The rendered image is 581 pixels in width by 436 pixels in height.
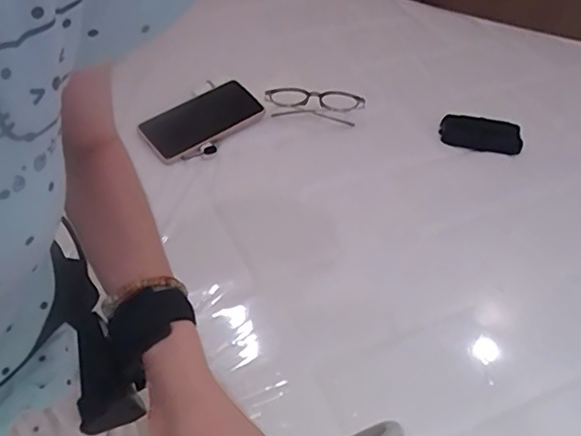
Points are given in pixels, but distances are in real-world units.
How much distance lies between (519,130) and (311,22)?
0.422 meters

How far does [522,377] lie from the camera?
0.566m

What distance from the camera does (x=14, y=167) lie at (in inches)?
8.92

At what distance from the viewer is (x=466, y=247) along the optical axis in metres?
0.687

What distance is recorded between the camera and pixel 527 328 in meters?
0.610

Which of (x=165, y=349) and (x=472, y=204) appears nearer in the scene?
(x=165, y=349)

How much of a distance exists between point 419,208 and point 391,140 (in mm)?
130

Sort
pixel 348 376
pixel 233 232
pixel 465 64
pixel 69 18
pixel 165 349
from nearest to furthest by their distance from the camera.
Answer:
1. pixel 69 18
2. pixel 165 349
3. pixel 348 376
4. pixel 233 232
5. pixel 465 64

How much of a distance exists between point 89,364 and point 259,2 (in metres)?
0.844

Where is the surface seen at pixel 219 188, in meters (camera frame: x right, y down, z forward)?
(-0.091, -0.038, 0.684)

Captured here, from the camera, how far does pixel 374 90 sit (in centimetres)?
85.8

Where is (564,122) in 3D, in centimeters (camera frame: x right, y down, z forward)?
(41.9, -14.5, 83.6)

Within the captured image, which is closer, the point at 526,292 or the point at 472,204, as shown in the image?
the point at 526,292

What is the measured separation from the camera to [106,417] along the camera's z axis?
0.333 meters

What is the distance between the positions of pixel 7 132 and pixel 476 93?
2.572 ft

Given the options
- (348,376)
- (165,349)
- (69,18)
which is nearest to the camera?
(69,18)

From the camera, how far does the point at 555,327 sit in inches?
24.29

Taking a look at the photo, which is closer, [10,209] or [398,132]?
[10,209]

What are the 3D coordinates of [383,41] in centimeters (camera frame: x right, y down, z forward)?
(16.4, -30.9, 95.2)

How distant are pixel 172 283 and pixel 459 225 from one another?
0.472 metres

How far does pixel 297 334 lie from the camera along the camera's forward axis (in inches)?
22.72

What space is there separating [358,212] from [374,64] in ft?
1.084

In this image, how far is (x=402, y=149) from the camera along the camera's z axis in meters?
0.787
